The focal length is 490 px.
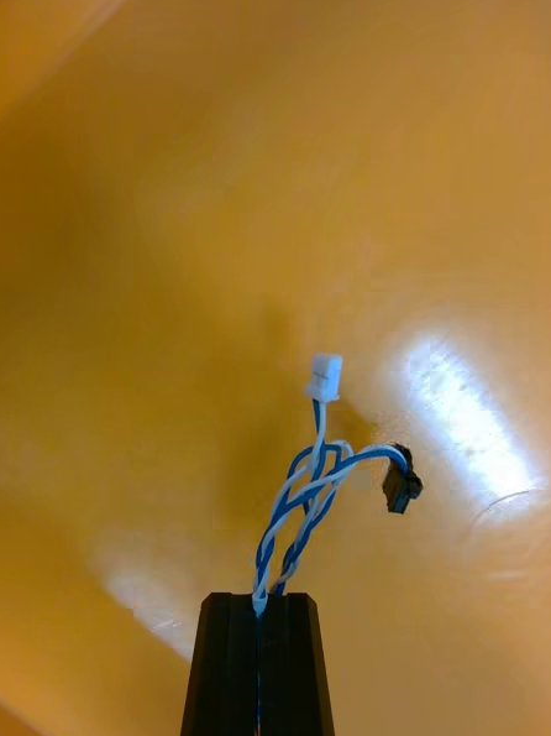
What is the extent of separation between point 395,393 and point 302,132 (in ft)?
0.198

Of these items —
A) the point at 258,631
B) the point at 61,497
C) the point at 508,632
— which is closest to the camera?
the point at 258,631

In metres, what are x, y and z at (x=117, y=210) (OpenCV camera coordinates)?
(-0.032, -0.032, 0.099)

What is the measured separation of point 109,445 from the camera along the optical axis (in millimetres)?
112

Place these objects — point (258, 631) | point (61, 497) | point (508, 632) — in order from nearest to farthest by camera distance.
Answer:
point (258, 631) < point (61, 497) < point (508, 632)

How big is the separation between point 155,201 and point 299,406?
0.178ft

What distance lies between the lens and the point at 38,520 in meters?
0.115

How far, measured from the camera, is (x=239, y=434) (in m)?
0.114

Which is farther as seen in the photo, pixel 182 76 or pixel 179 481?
pixel 179 481

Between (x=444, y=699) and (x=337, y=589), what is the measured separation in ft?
0.168

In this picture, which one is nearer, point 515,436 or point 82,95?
point 82,95

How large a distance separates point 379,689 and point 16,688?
10.0cm

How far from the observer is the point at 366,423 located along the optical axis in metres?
0.116

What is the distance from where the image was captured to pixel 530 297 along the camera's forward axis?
111 mm

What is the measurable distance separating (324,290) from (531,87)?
5.8 cm

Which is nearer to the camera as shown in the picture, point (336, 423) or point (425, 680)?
point (336, 423)

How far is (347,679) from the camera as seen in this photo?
0.136 meters

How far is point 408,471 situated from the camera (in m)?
0.119

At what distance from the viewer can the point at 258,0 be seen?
9.2cm

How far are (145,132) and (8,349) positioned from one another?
0.054m

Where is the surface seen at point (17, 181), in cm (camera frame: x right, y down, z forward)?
(-5.2, -3.7, 9.6)

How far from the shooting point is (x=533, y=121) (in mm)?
102

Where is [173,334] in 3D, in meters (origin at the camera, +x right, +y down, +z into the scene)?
(-0.022, -0.007, 0.106)
